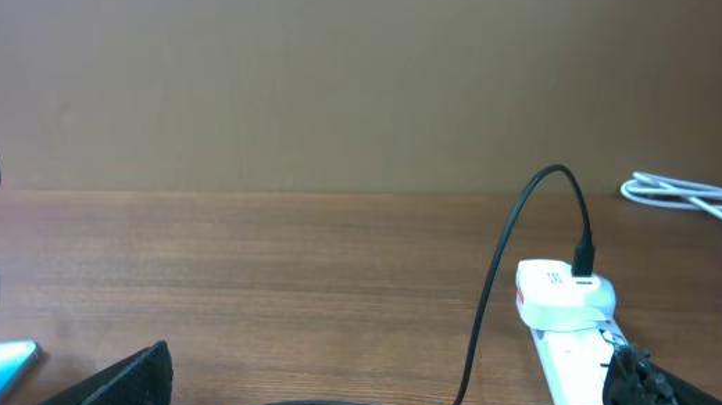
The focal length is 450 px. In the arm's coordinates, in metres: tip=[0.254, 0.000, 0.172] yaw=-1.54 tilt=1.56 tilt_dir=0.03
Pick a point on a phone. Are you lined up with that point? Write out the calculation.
Phone: pixel (9, 358)
Going straight down, the gripper lands: below the image
Offset right in the image ≈ -0.289 m
Offset up in the image ≈ 0.182 m
Image right, in the arm's axes = (cos(yaw), sin(yaw)) = (cos(-1.54), sin(-1.54)) = (0.031, -1.000)
Image up, in the arm's axes = (-sin(yaw), cos(yaw)) = (1.000, 0.031)
Move = offset right × image right + offset up × image up = -0.289 × (0.031, -1.000) + 0.182 × (1.000, 0.031) = (0.173, 0.295) m
New position = tip + move = (0.254, 0.000) + (0.173, 0.295) = (0.427, 0.295) m
Length of the move = √(0.173² + 0.295²) = 0.342 m
Lined up (within 0.02 m)? 0.342 ≥ 0.02, so no
